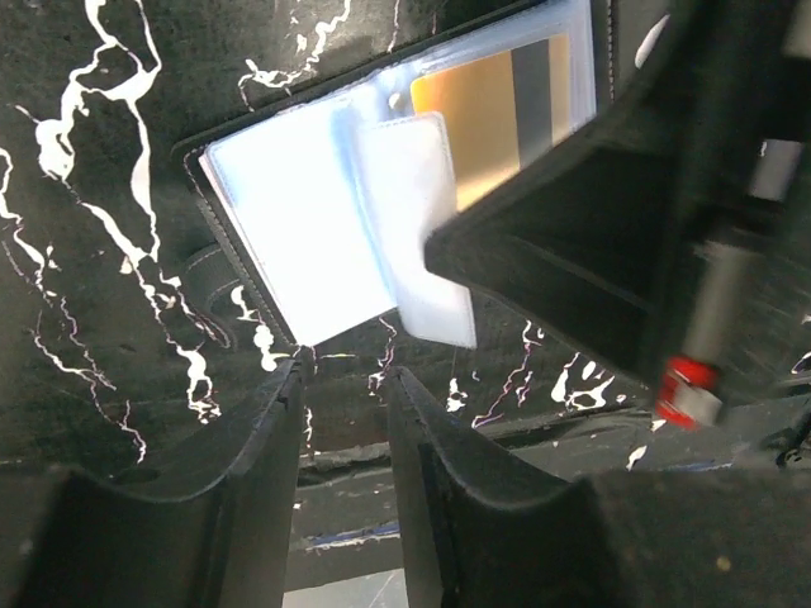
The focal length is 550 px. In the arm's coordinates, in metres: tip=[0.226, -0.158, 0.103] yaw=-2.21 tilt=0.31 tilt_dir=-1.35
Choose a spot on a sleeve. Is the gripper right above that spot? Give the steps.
Sleeve: pixel (293, 228)
Spot straight below the gripper: (304, 237)
Offset right in the picture ≈ -0.003 m
Offset up in the picture ≈ 0.004 m
Picture right, in the arm's axes = (cos(yaw), sin(yaw)) = (cos(-2.21), sin(-2.21)) = (-0.597, -0.803)
Picture up, in the arm's axes = (-sin(yaw), cos(yaw)) = (0.803, -0.597)
Move = offset right · picture right + offset up · picture up = -0.003 · (-0.597, -0.803) + 0.004 · (0.803, -0.597) = (0.005, 0.000) m
Target = tip + move = (0.226, -0.158) + (0.005, 0.000) = (0.231, -0.158) m
Length of the move = √(0.005² + 0.000²) = 0.005 m
Lined up (within 0.02 m)? 0.005 < 0.02, so yes
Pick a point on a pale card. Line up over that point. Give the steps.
Pale card: pixel (420, 228)
Spot straight below the gripper: (304, 237)
Offset right in the picture ≈ 0.036 m
Offset up in the picture ≈ 0.015 m
Picture right, in the arm's axes = (cos(yaw), sin(yaw)) = (cos(-2.21), sin(-2.21)) = (-0.597, -0.803)
Picture up, in the arm's axes = (-sin(yaw), cos(yaw)) = (0.803, -0.597)
Move = offset right · picture right + offset up · picture up = 0.036 · (-0.597, -0.803) + 0.015 · (0.803, -0.597) = (-0.009, -0.038) m
Target = tip + move = (0.226, -0.158) + (-0.009, -0.038) = (0.217, -0.196) m
Length of the move = √((-0.009)² + (-0.038)²) = 0.039 m
Lined up before moving (within 0.02 m)? 0.039 ≥ 0.02, so no
